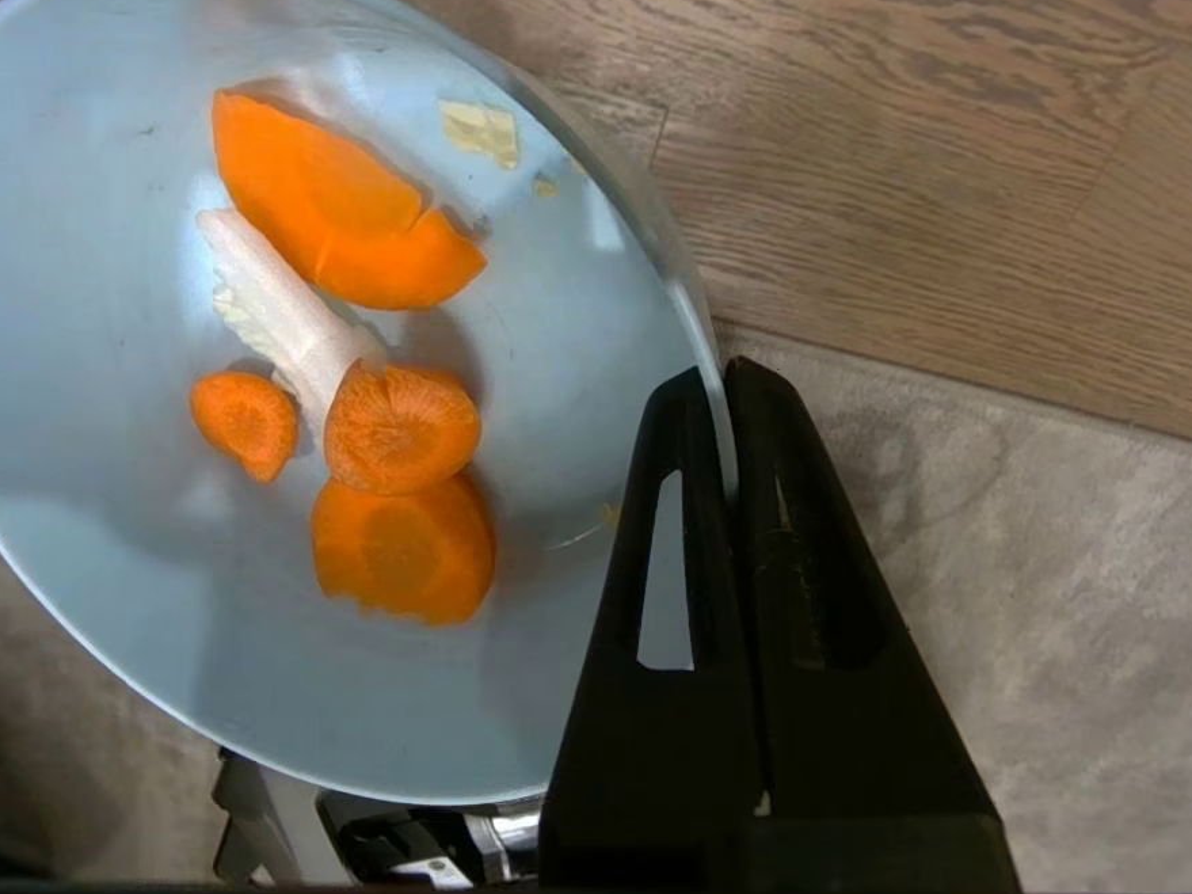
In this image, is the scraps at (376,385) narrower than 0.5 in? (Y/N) N
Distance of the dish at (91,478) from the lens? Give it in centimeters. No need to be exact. 14 cm
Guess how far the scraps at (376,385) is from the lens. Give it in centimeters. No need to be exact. 14 cm
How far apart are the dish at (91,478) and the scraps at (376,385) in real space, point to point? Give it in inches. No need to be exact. 2 in
